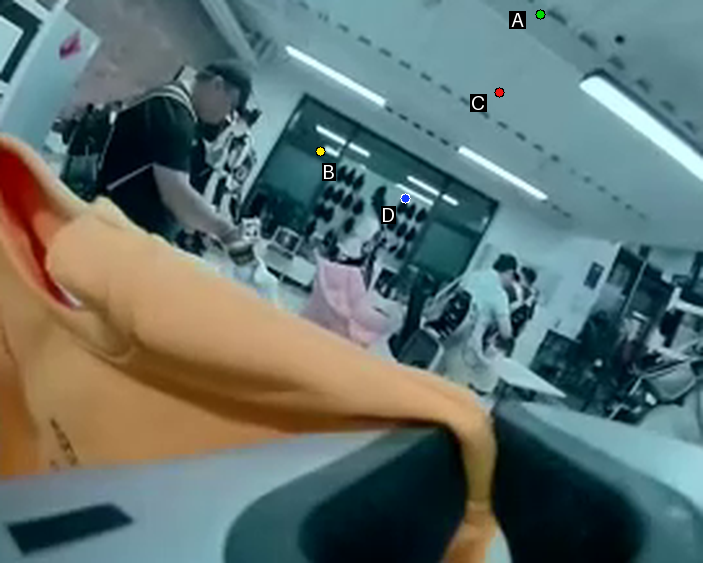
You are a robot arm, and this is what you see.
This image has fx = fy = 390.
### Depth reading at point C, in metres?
3.02

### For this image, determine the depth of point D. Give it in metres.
4.89

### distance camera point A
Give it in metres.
1.70

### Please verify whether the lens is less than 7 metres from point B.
Yes.

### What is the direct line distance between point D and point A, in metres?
3.24

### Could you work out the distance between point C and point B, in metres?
2.59

